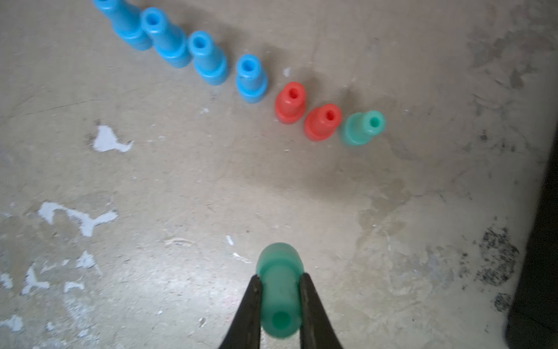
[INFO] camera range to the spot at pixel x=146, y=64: 168 mm
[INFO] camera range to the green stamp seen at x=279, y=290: 80 mm
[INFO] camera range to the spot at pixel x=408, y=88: 188 mm
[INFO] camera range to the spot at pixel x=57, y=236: 165 mm
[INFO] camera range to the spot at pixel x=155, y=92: 169 mm
